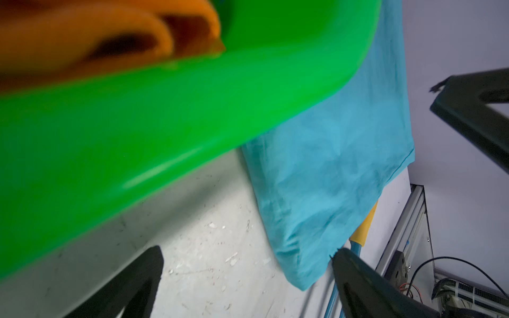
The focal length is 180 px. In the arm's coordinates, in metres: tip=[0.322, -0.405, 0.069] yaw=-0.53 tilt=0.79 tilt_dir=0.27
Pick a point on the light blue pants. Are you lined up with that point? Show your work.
Light blue pants: pixel (330, 165)
Spot straight below the gripper: (215, 231)
Gap right in the image ≈ 0.099 m
Gap up in the image ≈ 0.047 m
Image right, in the arm's axes = (cos(yaw), sin(yaw)) = (cos(-0.53), sin(-0.53)) = (0.863, -0.506)
Image up, in the arm's axes = (-sin(yaw), cos(yaw)) = (0.506, 0.863)
Move = gap right × image right + gap up × image up = 0.099 × (0.863, -0.506) + 0.047 × (0.506, 0.863) = (0.109, -0.010) m
New position = tip + move = (0.322, -0.405) + (0.109, -0.010) = (0.431, -0.415) m
Distance to move = √(0.109² + (-0.010)²) = 0.109 m
Lined up (within 0.02 m)? 0.109 ≥ 0.02, so no
